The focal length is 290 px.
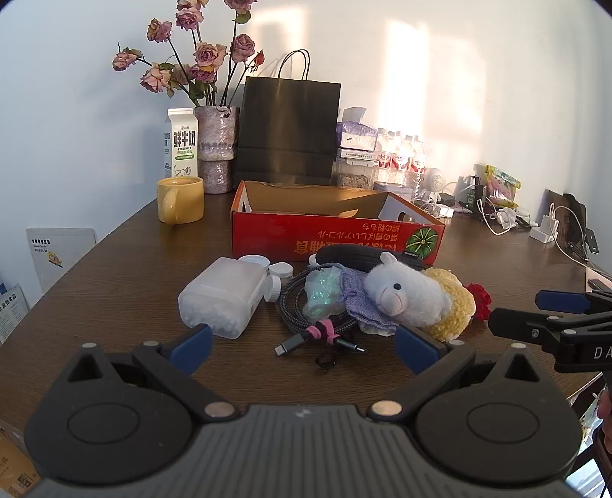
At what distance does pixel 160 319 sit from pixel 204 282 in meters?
0.067

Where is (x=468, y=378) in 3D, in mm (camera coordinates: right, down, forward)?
(57, 42, 80)

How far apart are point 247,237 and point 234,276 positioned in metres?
0.108

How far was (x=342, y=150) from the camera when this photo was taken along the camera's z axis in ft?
2.256

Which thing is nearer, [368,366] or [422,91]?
[368,366]

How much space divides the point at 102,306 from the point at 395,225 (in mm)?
402

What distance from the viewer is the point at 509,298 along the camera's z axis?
0.362 metres

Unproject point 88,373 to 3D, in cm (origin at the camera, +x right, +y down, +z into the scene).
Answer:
(-7.2, 3.9, 6.9)

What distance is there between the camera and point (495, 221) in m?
0.831

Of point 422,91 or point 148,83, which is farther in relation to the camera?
point 422,91

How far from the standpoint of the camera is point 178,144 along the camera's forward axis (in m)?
0.613

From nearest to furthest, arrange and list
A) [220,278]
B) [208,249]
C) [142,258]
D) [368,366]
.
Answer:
[368,366], [220,278], [142,258], [208,249]

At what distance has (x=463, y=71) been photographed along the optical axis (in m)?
0.734

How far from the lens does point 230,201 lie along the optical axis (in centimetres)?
68.9

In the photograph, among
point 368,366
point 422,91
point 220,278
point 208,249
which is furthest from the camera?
point 422,91

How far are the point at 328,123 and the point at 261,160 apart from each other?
202 millimetres

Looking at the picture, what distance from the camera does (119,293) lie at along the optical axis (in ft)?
0.953

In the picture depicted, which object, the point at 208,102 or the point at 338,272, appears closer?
the point at 338,272

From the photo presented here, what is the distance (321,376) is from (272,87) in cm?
69.4

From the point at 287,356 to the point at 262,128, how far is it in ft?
2.040

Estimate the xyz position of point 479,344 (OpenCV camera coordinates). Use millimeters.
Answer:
(196, 99, 265)

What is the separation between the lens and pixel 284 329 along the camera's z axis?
0.274m

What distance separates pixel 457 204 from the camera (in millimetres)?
905
